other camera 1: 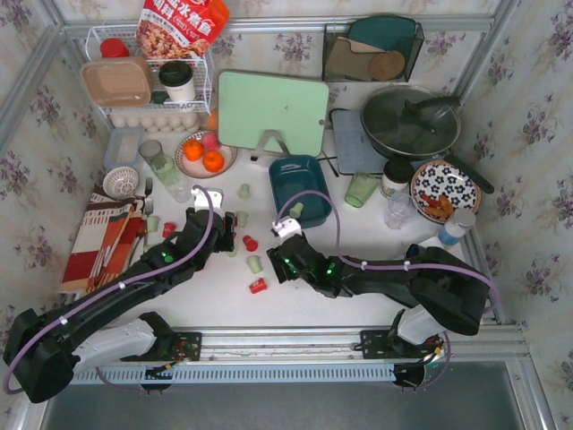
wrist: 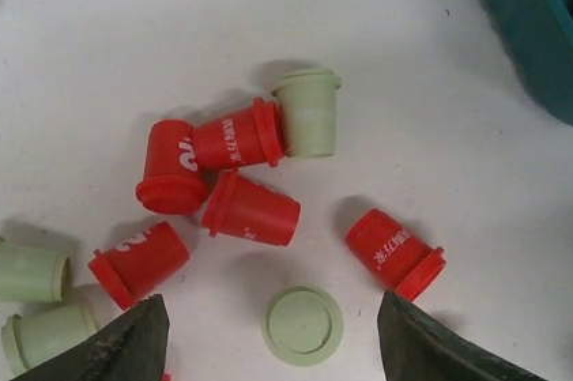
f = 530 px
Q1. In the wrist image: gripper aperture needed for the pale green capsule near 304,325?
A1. 3.5 centimetres

